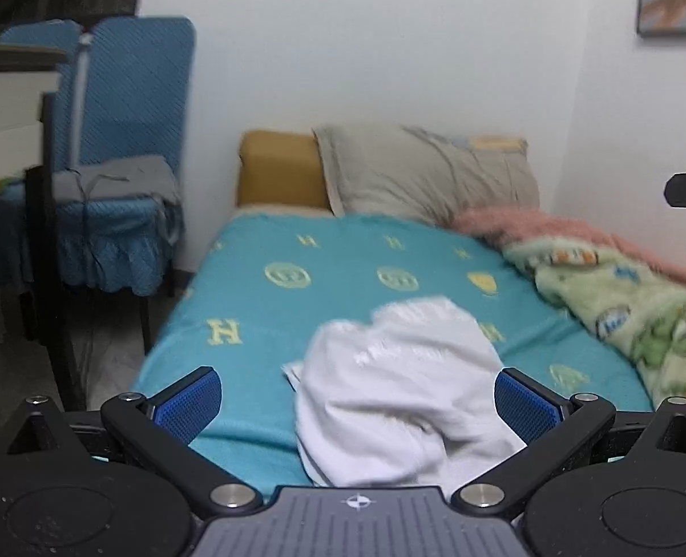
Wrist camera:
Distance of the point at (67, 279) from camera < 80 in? yes
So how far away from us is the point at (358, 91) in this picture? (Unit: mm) 1197 mm
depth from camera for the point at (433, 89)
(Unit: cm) 121.4 cm
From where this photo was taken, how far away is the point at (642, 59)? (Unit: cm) 91.2 cm
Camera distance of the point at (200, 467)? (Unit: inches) 2.7 in
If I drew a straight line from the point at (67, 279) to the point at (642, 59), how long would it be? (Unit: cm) 170.6 cm
